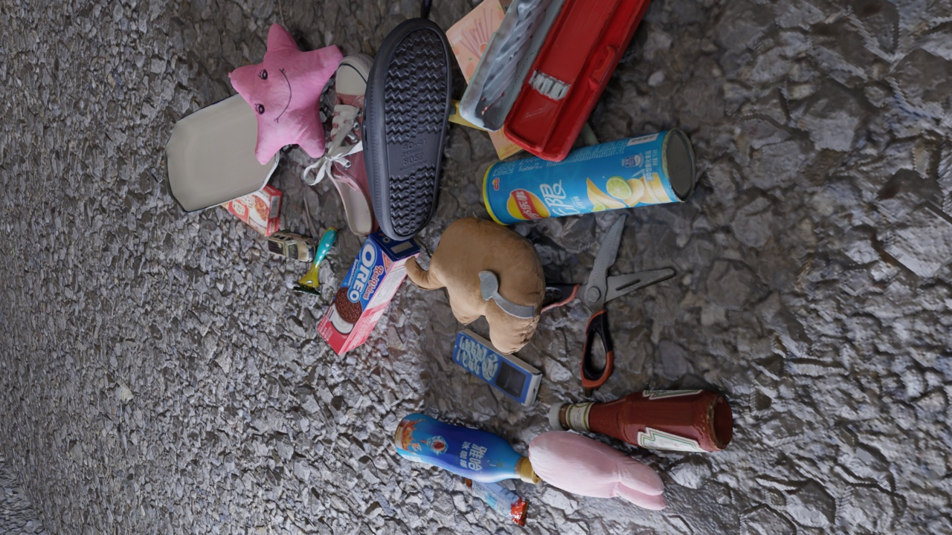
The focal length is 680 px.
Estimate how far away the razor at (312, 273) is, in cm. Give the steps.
Edge pixels: (330, 227), (311, 294)
Actual span across the line of sight ≈ 10.4 cm
Span in the image = sqrt((330 - 311)^2 + (294 - 227)^2) = 70 px
Distance = focal length * actual span / span in the image = 680 * 10.4 / 70 = 101.0 cm
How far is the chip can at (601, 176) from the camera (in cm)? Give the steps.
Edge pixels: (482, 191), (694, 163)
Actual span across the line of sight ≈ 21.9 cm
Span in the image = sqrt((694 - 482)^2 + (191 - 163)^2) = 214 px
Distance = focal length * actual span / span in the image = 680 * 21.9 / 214 = 69.6 cm
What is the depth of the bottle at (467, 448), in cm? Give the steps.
Edge pixels: (394, 440), (540, 478)
Actual span across the line of sight ≈ 19.7 cm
Span in the image = sqrt((540 - 394)^2 + (478 - 440)^2) = 151 px
Distance = focal length * actual span / span in the image = 680 * 19.7 / 151 = 88.7 cm
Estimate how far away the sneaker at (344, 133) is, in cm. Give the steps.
Edge pixels: (351, 54), (357, 236)
Actual span across the line of sight ≈ 23.6 cm
Span in the image = sqrt((357 - 351)^2 + (236 - 54)^2) = 182 px
Distance = focal length * actual span / span in the image = 680 * 23.6 / 182 = 88.2 cm
